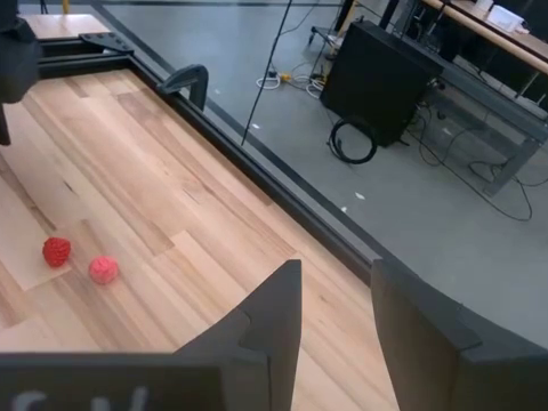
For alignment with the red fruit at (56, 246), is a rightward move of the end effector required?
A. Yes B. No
B
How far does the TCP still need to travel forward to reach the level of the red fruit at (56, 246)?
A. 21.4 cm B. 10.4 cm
A
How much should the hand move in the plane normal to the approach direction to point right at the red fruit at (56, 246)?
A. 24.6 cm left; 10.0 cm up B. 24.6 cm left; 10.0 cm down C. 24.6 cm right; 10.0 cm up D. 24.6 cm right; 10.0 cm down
B
